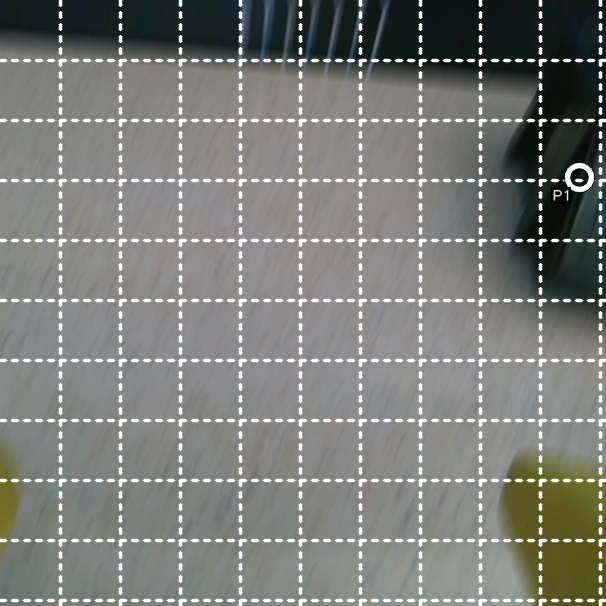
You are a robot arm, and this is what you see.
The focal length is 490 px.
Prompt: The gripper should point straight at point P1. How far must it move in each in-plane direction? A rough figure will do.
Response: right: 139 mm / up: 25 mm

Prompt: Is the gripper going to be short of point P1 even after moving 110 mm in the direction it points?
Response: yes

